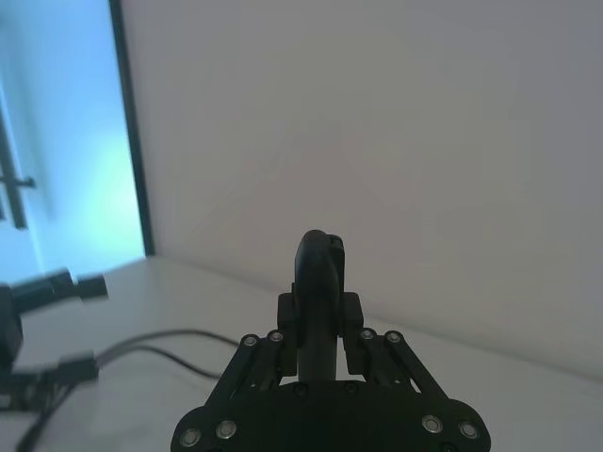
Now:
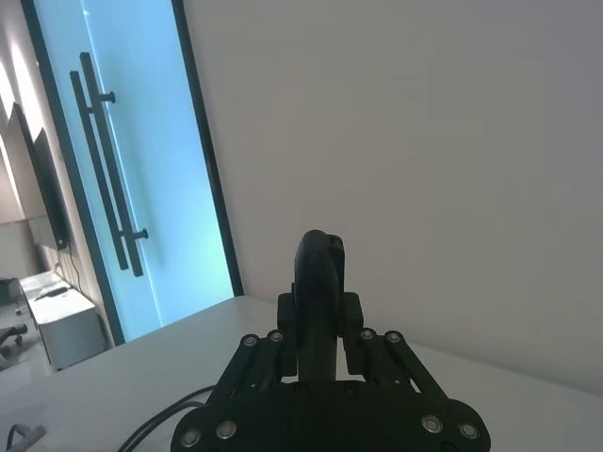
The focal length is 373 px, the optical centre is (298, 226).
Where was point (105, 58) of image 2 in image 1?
out of view
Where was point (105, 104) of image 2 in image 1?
out of view
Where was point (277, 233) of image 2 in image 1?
[199, 195]
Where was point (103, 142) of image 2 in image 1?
out of view
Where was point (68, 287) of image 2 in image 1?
out of view
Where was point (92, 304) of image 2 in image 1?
out of view
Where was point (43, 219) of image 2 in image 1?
out of view
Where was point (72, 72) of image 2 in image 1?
out of view
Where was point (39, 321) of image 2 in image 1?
out of view
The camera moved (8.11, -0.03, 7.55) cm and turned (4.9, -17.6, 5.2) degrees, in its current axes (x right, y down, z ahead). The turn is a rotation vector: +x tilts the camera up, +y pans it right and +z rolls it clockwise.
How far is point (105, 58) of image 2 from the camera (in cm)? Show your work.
In image 1: out of view, so can't triangulate
Depth by eye ≈ 129.5 cm
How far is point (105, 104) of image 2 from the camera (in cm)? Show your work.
In image 1: out of view, so can't triangulate
Depth by eye ≈ 140.3 cm
